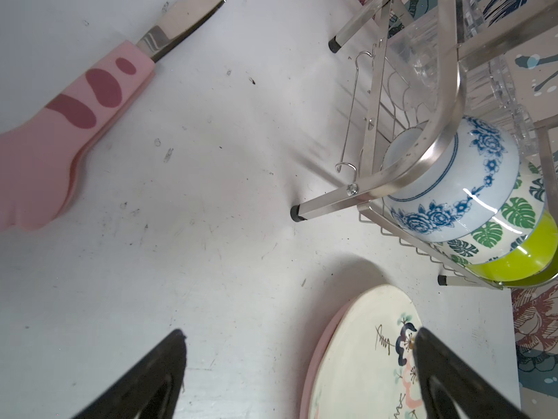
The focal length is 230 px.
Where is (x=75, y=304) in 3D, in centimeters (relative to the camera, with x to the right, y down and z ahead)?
(-11.7, 5.1, 14.8)

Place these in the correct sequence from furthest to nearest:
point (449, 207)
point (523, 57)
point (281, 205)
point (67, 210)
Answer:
point (523, 57) > point (281, 205) > point (449, 207) > point (67, 210)

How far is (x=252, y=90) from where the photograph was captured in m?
0.232

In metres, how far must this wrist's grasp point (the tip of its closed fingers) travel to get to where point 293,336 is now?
0.139

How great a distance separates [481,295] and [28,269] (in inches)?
26.00

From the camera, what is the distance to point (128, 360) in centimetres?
15.7

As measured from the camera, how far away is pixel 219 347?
0.185m

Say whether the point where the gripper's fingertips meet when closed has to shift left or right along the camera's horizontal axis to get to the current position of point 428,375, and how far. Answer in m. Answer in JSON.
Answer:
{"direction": "right", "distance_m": 0.045}

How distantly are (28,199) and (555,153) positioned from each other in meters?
0.960

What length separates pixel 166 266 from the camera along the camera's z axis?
17.4cm

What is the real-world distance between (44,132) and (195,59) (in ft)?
0.396

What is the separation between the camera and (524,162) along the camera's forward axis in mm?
201

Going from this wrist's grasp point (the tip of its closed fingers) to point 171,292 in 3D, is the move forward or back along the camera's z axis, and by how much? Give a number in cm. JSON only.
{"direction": "forward", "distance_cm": 7.9}

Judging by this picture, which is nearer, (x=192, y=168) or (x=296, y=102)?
(x=192, y=168)

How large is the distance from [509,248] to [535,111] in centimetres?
53.1

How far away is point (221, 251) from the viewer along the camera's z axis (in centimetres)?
19.5

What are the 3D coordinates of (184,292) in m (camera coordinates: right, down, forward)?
(-0.067, 0.056, 0.178)

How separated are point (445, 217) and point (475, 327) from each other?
0.404m

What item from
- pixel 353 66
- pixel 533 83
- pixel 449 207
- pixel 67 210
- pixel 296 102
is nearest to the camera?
pixel 67 210

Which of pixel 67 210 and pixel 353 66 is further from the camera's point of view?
pixel 353 66

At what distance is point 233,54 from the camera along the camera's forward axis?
22.7 centimetres

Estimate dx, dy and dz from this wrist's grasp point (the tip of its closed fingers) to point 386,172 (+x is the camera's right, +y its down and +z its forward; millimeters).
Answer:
(62, -71, 51)

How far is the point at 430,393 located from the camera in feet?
0.257

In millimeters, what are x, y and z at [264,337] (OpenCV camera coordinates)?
(-12, 102, 204)

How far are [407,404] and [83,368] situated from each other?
0.322 m

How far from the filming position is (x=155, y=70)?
0.617ft

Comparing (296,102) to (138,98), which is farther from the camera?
(296,102)
